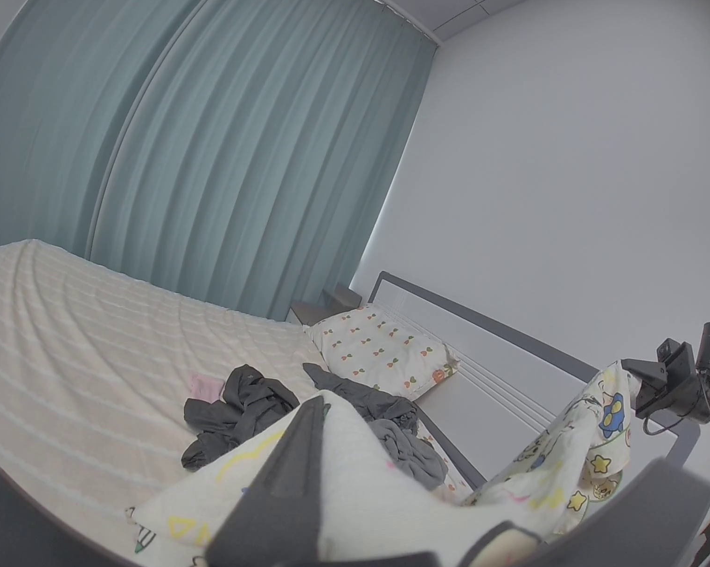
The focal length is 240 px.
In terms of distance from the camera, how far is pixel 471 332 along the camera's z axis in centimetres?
82.6

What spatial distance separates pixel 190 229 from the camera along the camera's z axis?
1.131m

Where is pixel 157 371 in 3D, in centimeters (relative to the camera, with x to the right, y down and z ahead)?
(-52.3, 24.5, 50.3)

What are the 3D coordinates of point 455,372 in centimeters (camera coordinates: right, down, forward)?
(36.4, 31.7, 81.8)

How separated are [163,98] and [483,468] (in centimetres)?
214.0

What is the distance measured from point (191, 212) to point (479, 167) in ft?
4.933

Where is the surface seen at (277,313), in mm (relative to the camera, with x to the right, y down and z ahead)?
(-534, 213, 1610)

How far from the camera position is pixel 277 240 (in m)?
1.410

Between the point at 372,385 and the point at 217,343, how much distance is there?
0.571 m

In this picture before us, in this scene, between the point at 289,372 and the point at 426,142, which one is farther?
the point at 426,142

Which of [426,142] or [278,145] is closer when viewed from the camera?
[278,145]

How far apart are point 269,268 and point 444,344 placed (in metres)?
1.080

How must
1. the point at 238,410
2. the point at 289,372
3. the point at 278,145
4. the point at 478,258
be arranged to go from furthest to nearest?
the point at 278,145
the point at 478,258
the point at 289,372
the point at 238,410

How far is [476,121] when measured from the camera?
107.3 cm

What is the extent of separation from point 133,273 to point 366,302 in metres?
1.425

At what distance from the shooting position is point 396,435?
616 mm

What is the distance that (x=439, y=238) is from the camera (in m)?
1.143

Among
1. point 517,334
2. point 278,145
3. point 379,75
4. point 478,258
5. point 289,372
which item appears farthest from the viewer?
point 379,75

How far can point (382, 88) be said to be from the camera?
4.727 feet

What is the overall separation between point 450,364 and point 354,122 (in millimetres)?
1512

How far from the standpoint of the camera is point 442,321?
0.954 metres

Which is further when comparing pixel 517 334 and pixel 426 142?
pixel 426 142

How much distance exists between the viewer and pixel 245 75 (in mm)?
1012
